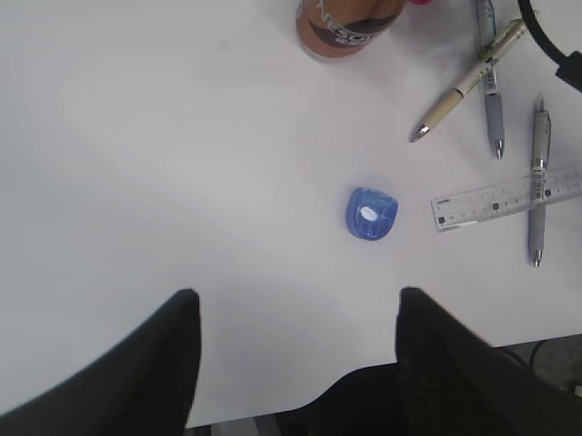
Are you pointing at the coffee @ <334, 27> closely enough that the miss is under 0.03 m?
No
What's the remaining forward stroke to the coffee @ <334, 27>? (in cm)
21.6 cm more.
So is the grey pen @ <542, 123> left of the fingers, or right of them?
Hmm, right.
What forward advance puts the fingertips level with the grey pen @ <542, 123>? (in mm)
Roughly 298 mm.
